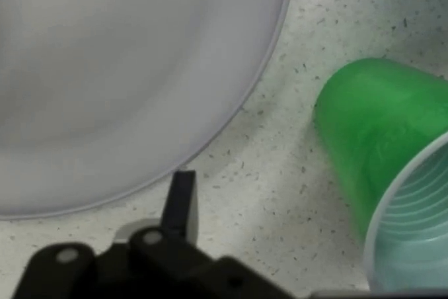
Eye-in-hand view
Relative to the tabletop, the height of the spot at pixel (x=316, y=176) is 0.0 cm.
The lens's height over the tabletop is 23.7 cm.
